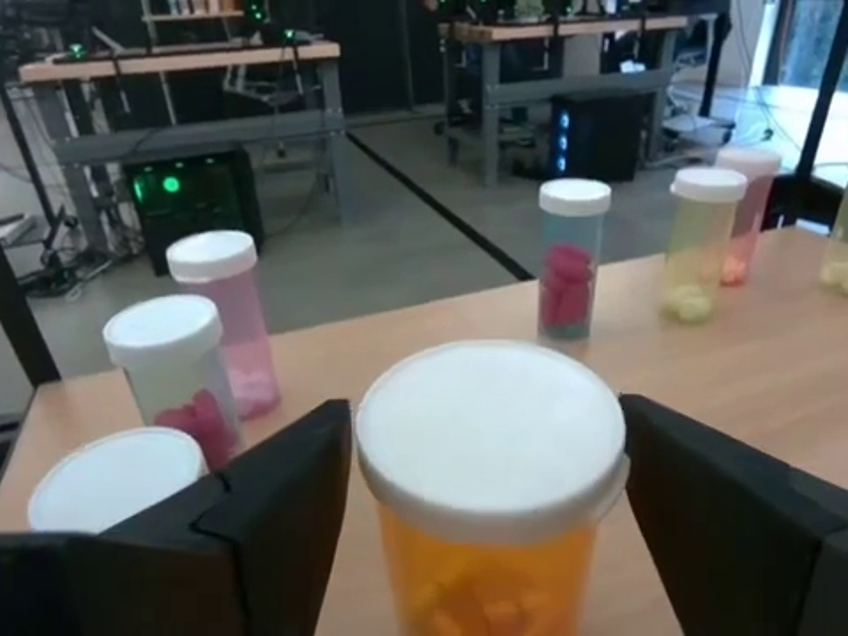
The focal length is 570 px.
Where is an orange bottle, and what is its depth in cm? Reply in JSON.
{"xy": [490, 513], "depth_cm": 8.1}
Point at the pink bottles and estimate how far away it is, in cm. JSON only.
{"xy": [241, 322], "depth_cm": 18.4}
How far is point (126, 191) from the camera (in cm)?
245.1
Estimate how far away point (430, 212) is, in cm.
295.3
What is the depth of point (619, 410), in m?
0.10
